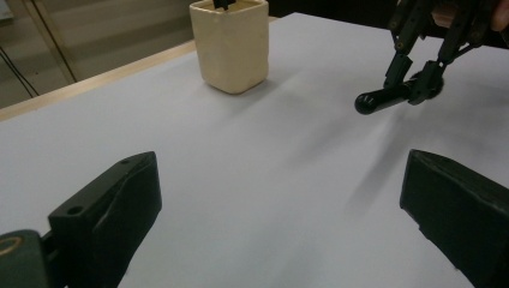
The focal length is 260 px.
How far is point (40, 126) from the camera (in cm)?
32.2
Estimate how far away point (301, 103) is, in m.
0.35
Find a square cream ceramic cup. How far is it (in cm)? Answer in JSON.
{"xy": [231, 31], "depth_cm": 30.3}
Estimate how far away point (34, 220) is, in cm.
21.9
